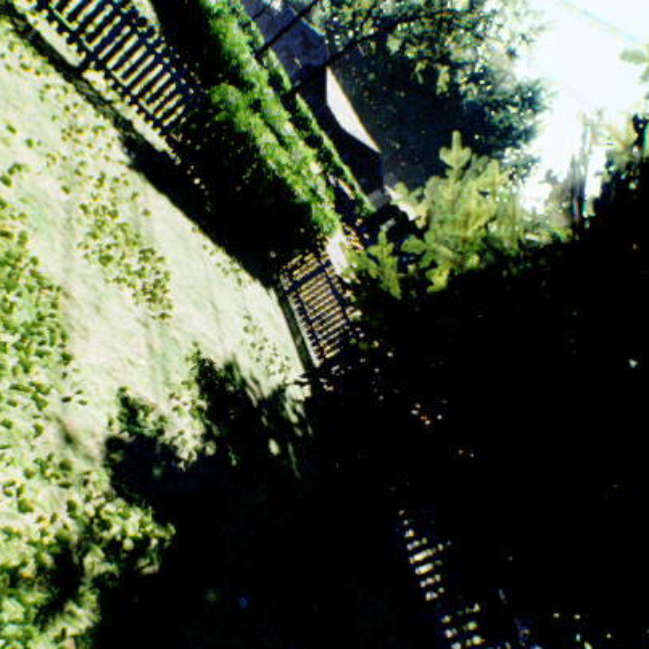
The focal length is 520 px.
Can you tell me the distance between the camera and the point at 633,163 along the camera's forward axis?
7216mm

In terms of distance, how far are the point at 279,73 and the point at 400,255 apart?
21.1 metres

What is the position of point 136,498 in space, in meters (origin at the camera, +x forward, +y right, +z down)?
(3.85, -1.52, 1.40)

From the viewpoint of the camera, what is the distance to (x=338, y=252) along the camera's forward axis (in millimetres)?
28374

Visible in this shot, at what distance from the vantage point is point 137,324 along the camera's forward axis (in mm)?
5553

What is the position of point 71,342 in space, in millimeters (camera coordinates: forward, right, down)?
(4354, -2288, 167)

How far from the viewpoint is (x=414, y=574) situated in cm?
813

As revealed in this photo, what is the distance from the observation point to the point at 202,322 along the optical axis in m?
7.15

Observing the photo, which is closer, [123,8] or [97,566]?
[97,566]

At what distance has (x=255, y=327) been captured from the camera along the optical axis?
8946 mm

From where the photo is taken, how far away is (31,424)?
3422 mm

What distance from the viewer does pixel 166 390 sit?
17.1ft

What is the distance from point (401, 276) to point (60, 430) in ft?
15.9

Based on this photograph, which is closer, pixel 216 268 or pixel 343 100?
pixel 216 268

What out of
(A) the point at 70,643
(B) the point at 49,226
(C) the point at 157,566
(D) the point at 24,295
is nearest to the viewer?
(A) the point at 70,643

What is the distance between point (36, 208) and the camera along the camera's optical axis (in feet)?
16.7

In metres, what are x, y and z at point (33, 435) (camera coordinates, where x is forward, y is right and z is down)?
(3.37, -2.10, 0.80)

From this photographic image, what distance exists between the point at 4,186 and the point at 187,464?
10.8 ft

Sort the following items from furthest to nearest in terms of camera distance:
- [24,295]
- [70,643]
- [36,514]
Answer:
[24,295]
[36,514]
[70,643]

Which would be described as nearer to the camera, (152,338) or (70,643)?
(70,643)

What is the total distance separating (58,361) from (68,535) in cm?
154

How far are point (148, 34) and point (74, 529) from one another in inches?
330

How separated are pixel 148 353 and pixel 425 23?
179ft
